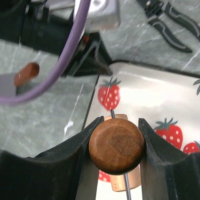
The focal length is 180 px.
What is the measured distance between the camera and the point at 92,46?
243 mm

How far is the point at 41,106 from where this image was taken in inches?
16.88

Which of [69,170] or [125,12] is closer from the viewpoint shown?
[69,170]

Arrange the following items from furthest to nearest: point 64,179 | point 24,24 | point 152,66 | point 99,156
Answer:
point 152,66 → point 24,24 → point 99,156 → point 64,179

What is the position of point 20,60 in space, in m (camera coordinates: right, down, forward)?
(-0.192, -0.097, 0.475)

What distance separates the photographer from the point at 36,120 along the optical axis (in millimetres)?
430

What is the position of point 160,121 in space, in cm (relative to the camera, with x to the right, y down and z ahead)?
(10.6, 3.8, 30.4)

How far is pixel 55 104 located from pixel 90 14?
0.833 ft

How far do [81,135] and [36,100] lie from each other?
0.358m

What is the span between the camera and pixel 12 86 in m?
0.476

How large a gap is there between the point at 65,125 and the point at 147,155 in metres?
0.328

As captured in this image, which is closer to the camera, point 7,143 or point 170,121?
point 170,121

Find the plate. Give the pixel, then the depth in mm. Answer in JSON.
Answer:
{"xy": [180, 102], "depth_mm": 293}

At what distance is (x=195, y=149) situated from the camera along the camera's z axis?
0.274 metres

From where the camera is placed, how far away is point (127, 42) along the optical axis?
1.161 ft

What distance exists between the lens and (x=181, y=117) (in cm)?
29.0

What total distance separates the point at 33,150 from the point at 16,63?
0.714 feet

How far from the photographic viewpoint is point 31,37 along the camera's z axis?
0.795 ft
